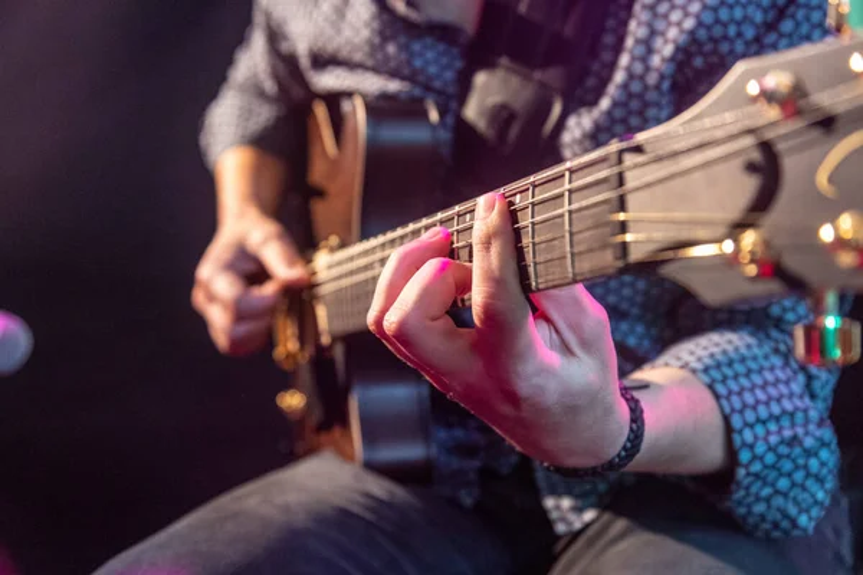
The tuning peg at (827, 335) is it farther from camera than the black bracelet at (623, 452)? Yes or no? No.
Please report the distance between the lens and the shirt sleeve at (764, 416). Approx. 0.846 m.
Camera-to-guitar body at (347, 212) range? Approx. 1.076 m.
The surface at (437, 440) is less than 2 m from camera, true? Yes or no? Yes.
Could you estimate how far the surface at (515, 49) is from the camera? Approx. 0.985 m.
